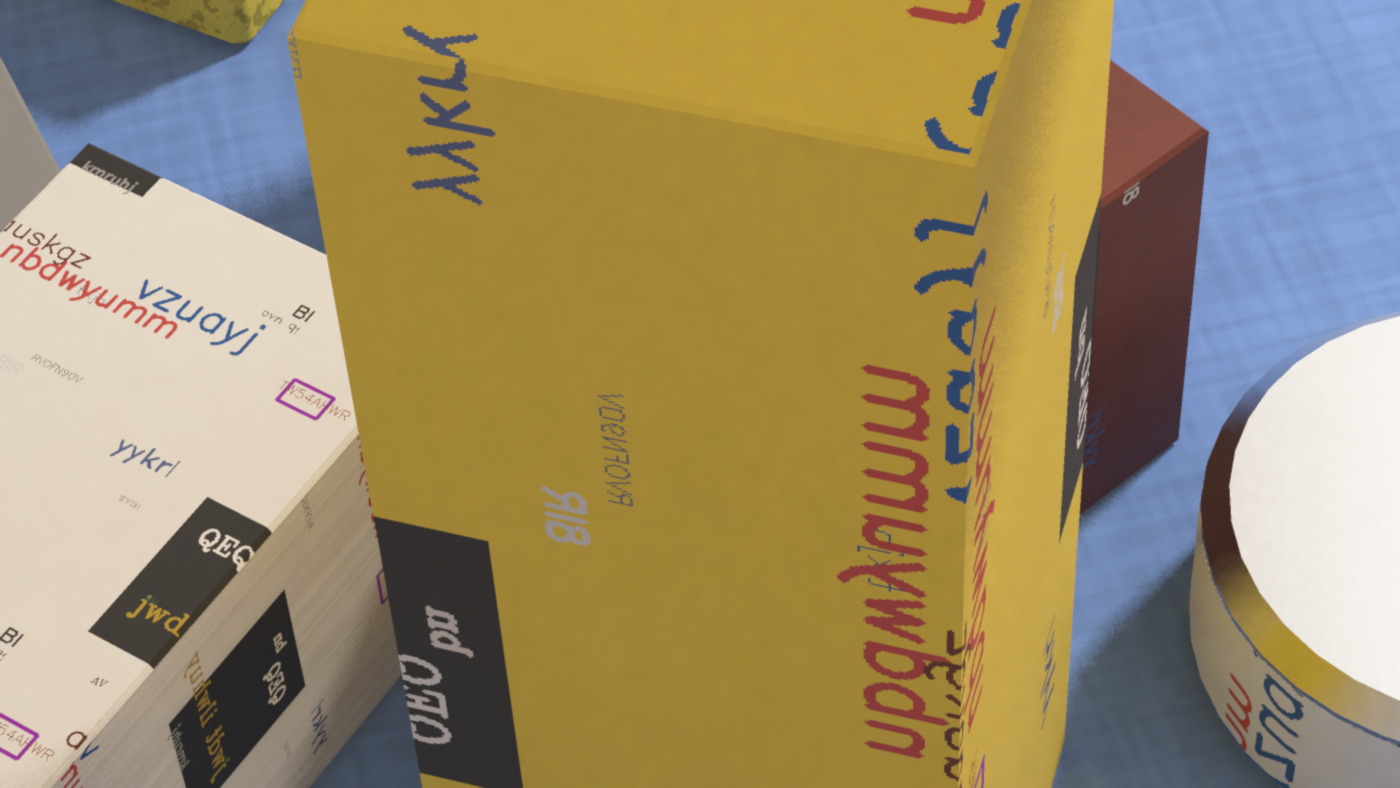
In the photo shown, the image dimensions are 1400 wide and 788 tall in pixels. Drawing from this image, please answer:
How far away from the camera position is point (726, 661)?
43.5cm

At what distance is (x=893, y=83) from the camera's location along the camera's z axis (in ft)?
1.190

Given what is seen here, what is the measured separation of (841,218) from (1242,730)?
20.5 centimetres

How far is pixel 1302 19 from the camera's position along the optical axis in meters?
0.655

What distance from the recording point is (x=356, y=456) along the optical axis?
1.728ft

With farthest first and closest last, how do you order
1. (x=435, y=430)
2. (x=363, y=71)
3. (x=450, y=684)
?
(x=450, y=684) > (x=435, y=430) > (x=363, y=71)

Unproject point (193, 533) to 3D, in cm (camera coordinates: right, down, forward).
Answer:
(-7.1, 2.0, 51.3)

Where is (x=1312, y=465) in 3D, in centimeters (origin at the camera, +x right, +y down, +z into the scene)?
(9.2, 1.1, 54.7)

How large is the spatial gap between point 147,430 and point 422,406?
12.2cm

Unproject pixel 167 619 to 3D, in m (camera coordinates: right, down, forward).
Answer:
(-0.074, 0.031, 0.504)

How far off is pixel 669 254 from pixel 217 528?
0.499ft

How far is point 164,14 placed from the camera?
0.663m

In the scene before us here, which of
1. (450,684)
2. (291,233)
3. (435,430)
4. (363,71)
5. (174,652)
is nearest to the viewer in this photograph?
(363,71)

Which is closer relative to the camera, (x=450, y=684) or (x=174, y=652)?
(x=450, y=684)

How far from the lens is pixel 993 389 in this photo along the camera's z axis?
1.316 feet

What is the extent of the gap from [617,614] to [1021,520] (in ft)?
0.173

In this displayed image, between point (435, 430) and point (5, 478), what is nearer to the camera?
point (435, 430)

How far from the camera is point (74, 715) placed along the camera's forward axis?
494mm

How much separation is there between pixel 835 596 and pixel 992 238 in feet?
0.193

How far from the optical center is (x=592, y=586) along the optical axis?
0.432 meters

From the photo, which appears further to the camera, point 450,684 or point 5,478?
point 5,478

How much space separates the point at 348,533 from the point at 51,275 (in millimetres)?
60

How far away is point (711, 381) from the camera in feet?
1.294
